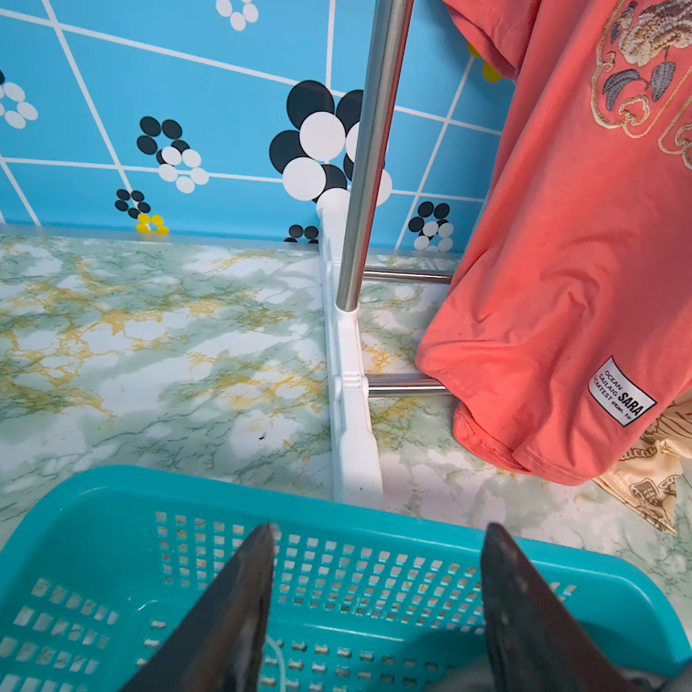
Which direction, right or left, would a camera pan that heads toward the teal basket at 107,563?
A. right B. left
B
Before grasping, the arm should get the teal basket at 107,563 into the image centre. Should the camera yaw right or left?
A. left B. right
A
